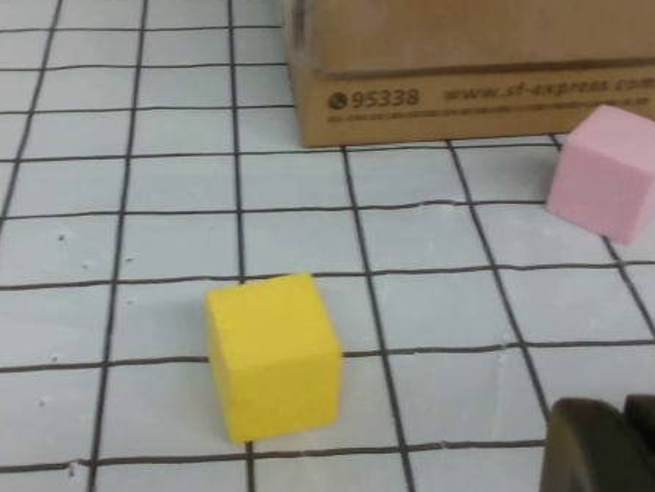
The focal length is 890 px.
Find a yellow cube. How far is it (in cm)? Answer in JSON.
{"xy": [272, 355], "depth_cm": 25.9}
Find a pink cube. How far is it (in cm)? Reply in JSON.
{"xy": [615, 172], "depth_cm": 33.9}
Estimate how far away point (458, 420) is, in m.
0.29
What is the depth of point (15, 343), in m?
0.31
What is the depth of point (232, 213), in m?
0.37
